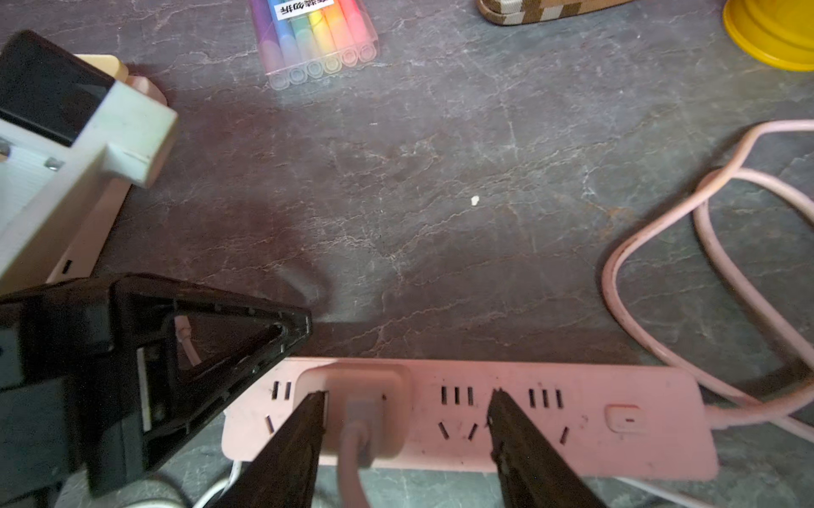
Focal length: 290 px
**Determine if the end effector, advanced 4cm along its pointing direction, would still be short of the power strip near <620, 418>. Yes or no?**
no

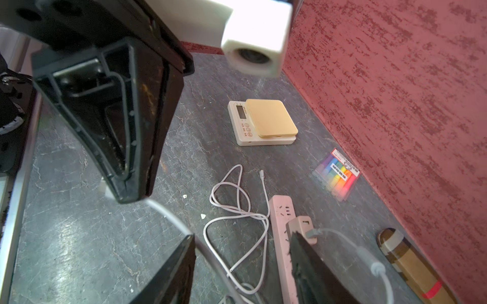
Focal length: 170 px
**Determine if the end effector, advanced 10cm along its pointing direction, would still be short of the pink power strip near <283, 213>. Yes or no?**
yes

